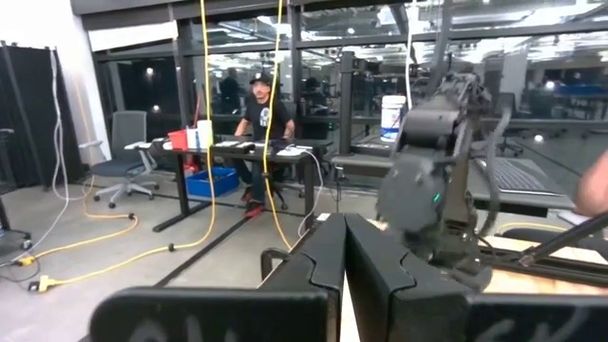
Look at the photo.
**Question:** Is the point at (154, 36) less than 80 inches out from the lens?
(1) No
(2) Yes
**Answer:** (1) No

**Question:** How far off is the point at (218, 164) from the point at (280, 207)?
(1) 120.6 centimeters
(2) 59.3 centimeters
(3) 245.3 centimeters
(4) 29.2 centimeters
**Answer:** (1) 120.6 centimeters

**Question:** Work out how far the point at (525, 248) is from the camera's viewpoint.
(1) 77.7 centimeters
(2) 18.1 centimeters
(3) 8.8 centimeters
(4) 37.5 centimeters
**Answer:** (1) 77.7 centimeters

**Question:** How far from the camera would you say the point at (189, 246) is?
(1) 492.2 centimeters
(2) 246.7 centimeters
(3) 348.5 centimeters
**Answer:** (2) 246.7 centimeters

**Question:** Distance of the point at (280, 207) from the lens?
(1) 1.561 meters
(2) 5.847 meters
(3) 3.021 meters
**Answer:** (3) 3.021 meters

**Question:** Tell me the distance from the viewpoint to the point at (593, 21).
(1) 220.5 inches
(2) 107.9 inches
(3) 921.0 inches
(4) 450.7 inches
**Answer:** (2) 107.9 inches

